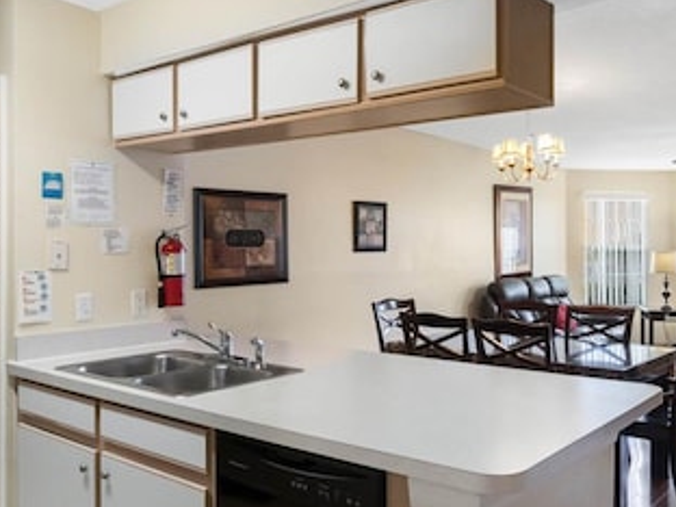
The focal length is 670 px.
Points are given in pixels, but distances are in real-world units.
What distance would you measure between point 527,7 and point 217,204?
2627 millimetres

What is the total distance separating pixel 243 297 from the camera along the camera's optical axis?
4371 mm

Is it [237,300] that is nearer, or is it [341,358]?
[341,358]

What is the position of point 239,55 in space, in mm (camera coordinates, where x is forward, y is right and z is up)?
(2530, -359, 741)

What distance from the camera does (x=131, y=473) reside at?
2.24 meters

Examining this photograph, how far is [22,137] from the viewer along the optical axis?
2805mm

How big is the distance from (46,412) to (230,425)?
1.13m

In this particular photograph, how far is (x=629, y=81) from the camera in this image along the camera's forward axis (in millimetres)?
4113

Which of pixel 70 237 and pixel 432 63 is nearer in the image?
pixel 432 63

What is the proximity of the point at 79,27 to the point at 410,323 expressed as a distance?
2.24 m

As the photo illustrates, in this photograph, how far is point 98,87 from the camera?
3.06 metres

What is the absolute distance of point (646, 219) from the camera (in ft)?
28.7

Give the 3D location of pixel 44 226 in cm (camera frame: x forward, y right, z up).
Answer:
(285, -118, 11)

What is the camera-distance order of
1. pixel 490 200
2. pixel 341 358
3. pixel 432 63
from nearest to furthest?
pixel 432 63 < pixel 341 358 < pixel 490 200

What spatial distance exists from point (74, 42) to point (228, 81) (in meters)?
0.86

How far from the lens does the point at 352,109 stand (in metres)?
2.17

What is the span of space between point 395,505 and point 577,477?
60 cm

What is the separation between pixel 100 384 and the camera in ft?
7.75

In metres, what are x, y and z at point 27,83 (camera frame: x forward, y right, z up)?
(2.83, -1.25, 0.69)

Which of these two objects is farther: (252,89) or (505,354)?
(505,354)

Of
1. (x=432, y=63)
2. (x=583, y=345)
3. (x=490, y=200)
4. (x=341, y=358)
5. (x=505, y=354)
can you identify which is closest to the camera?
(x=432, y=63)

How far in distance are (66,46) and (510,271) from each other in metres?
5.47

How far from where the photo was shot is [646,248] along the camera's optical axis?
874 cm
